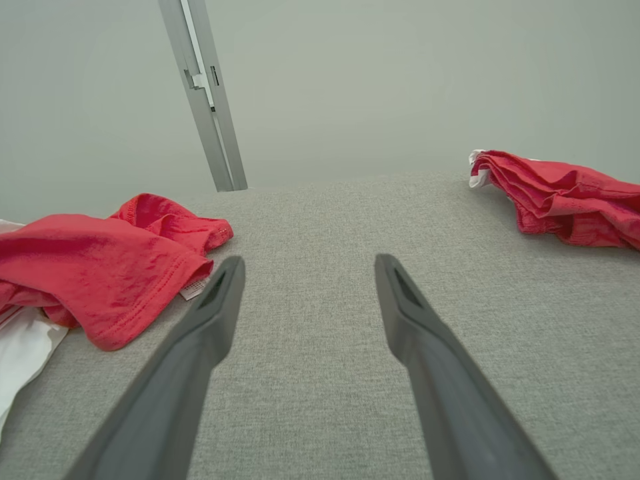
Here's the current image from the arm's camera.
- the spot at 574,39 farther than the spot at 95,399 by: 42 cm
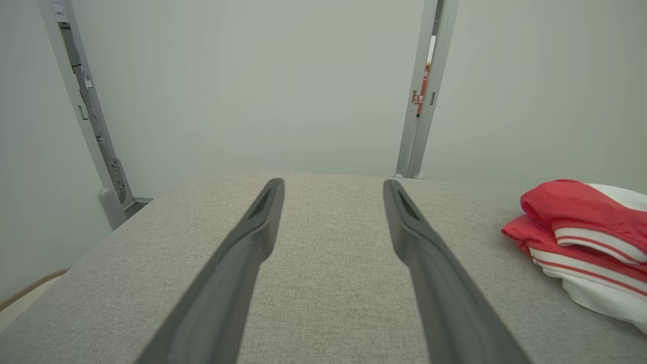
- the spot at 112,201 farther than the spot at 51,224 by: 14 cm
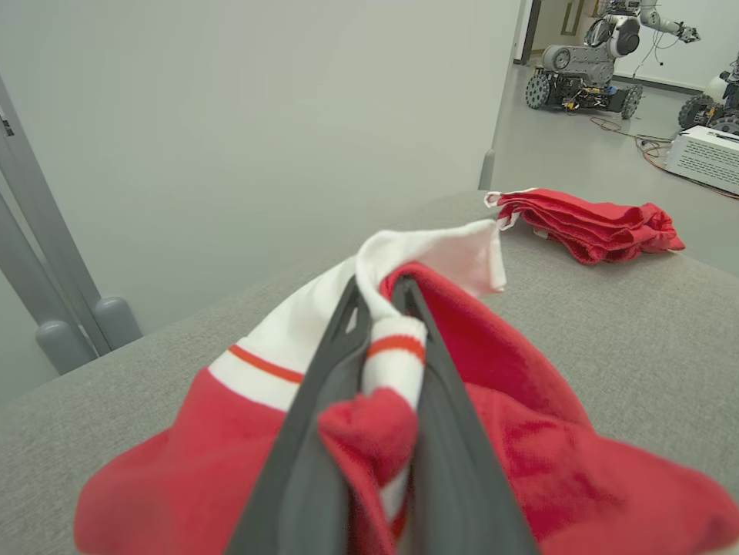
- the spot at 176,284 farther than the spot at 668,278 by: 17 cm
